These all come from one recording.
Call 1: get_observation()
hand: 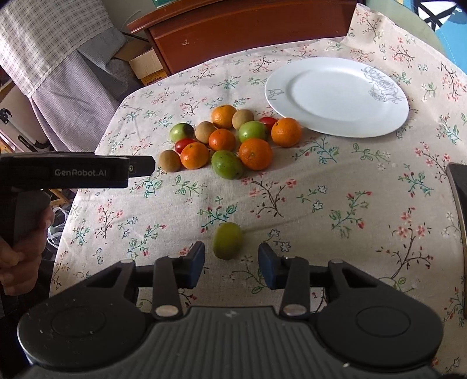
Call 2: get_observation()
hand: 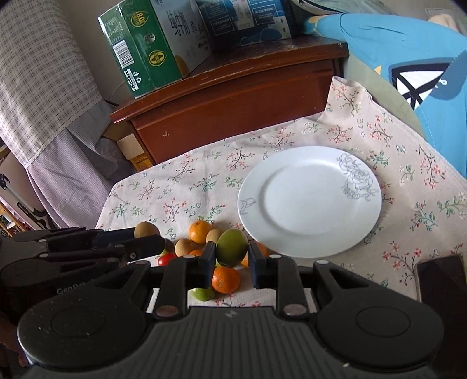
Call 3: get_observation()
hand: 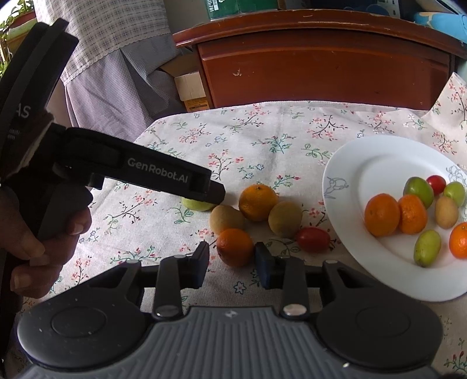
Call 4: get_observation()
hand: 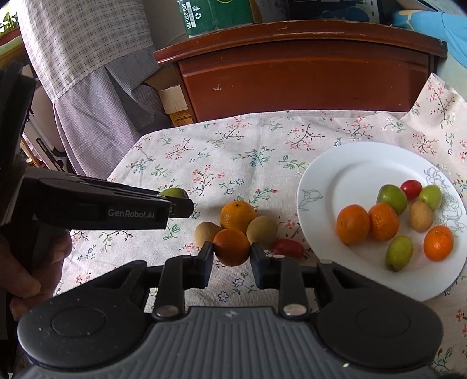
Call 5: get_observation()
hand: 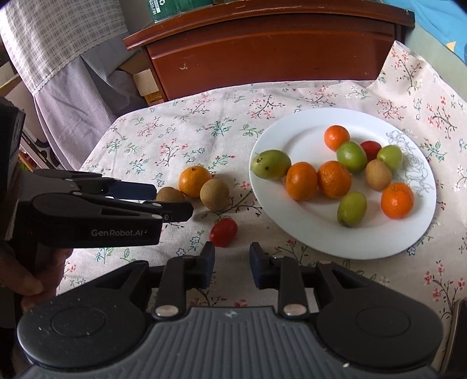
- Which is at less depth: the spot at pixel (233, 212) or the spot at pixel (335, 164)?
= spot at pixel (335, 164)
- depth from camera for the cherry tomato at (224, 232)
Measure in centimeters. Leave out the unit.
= 17.8
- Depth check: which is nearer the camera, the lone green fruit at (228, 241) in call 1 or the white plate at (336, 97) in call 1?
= lone green fruit
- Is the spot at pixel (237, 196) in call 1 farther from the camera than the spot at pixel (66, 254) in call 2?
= Yes.
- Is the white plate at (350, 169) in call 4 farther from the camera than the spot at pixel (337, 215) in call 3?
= Yes.
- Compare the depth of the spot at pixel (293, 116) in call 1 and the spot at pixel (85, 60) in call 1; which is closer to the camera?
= spot at pixel (293, 116) in call 1
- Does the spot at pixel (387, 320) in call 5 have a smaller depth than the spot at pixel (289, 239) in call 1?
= Yes.
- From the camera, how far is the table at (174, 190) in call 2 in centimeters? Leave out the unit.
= 41.1
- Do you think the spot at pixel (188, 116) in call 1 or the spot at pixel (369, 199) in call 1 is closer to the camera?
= spot at pixel (369, 199) in call 1
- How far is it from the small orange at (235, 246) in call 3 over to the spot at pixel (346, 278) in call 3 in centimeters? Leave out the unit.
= 7.5
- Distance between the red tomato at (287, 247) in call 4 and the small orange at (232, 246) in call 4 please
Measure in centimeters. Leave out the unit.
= 6.1
